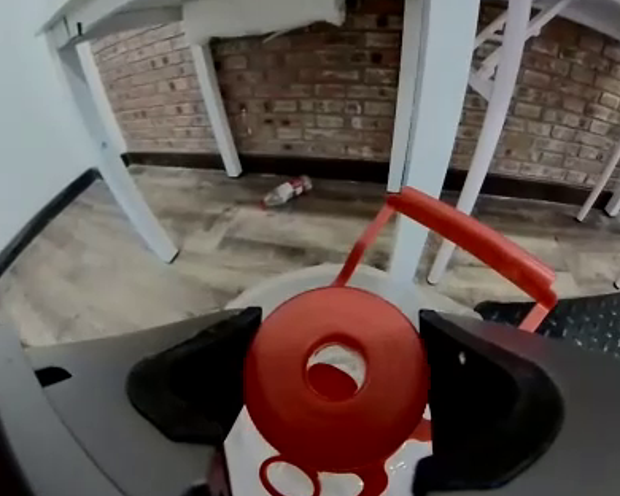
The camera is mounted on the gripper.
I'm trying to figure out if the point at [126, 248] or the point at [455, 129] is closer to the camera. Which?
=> The point at [455, 129]
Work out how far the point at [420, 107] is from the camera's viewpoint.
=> 21.6 cm
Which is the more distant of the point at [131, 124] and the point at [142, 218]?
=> The point at [131, 124]
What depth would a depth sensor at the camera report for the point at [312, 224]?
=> 84.5 cm
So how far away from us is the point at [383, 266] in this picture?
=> 71.3 cm
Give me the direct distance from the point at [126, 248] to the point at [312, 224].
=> 76.3 cm
